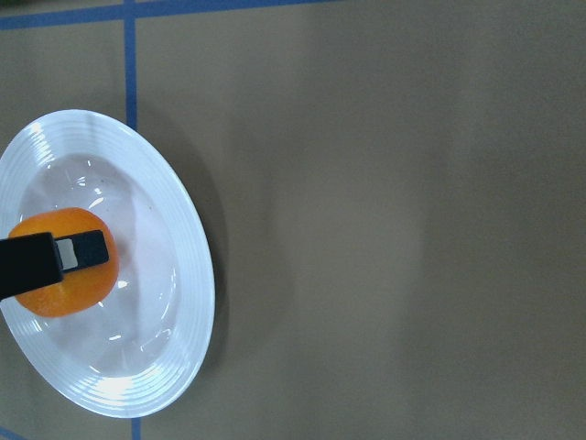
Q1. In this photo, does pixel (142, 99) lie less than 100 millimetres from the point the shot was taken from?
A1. no

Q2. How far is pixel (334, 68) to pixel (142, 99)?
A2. The real-world distance between pixel (334, 68) and pixel (142, 99) is approximately 144 millimetres.

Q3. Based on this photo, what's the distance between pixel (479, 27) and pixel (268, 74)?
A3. The estimated distance from pixel (268, 74) to pixel (479, 27) is 119 millimetres.

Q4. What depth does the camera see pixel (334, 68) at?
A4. From the lens, pixel (334, 68) is about 243 millimetres away.

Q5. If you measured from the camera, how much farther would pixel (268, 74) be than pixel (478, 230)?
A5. The extra depth of pixel (268, 74) over pixel (478, 230) is 35 millimetres.

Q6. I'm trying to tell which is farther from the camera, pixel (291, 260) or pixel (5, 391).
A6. Checking pixel (291, 260) against pixel (5, 391), the farther from the camera turns out to be pixel (5, 391).

